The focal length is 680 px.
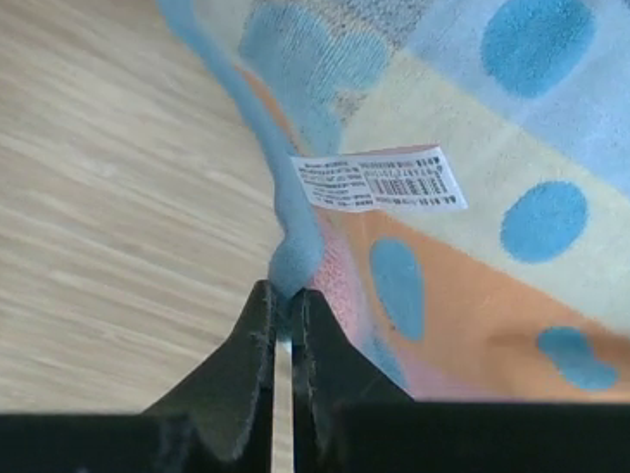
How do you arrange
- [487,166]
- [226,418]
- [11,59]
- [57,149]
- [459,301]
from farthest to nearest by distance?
[459,301] → [487,166] → [57,149] → [11,59] → [226,418]

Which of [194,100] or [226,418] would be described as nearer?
[226,418]

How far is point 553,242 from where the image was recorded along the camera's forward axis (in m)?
0.33

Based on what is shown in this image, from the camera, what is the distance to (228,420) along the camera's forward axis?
76 mm

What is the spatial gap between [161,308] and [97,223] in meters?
0.05

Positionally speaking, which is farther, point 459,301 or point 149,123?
point 459,301

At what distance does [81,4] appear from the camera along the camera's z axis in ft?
0.71

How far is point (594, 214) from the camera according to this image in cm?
32.3

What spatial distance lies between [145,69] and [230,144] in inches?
1.67

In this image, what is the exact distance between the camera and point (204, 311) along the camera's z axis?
0.30 m

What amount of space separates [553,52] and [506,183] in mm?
61

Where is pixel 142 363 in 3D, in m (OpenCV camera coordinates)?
(-0.078, 0.057, 0.306)

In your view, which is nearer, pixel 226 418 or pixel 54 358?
pixel 226 418

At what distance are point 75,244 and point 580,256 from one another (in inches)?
9.30

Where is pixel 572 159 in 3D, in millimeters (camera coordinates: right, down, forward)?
(114, -34, 301)

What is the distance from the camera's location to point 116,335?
294 millimetres

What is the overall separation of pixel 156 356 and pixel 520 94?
19.3 centimetres

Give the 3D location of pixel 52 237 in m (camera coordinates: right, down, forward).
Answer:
(-0.102, 0.000, 0.261)

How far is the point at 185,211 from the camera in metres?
0.27

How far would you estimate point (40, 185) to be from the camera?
0.815 feet

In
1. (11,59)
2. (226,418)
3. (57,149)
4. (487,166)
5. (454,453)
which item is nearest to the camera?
(454,453)

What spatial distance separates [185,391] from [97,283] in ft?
0.67

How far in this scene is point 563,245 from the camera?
0.33m
